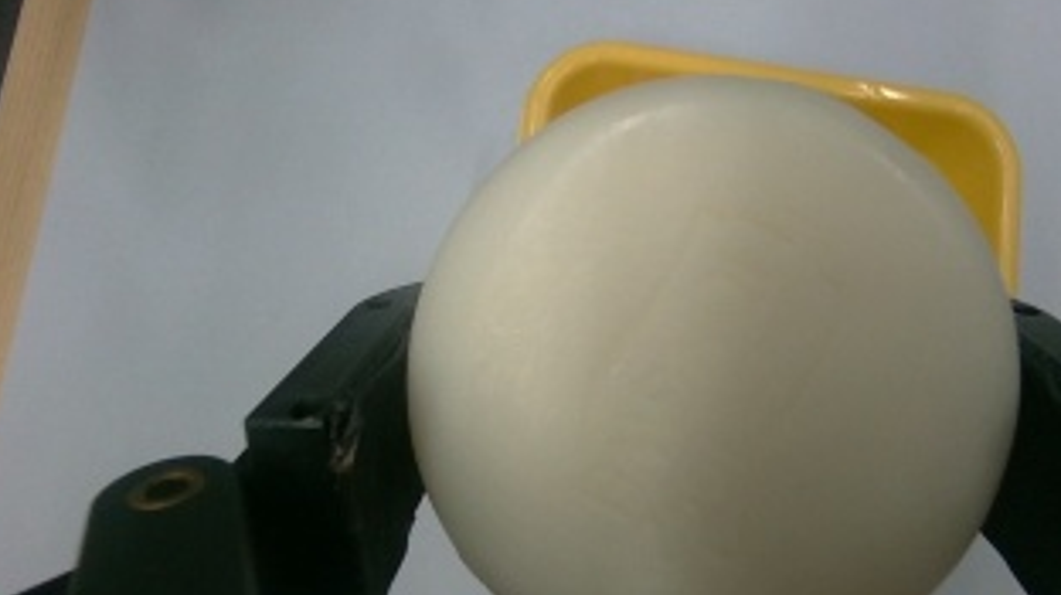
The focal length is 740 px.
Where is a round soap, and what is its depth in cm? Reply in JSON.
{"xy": [712, 345], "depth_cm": 5.9}
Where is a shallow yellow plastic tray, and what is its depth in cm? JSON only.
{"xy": [947, 127], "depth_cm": 19.5}
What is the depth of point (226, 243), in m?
0.208
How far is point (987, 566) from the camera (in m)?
0.213
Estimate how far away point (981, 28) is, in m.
0.235
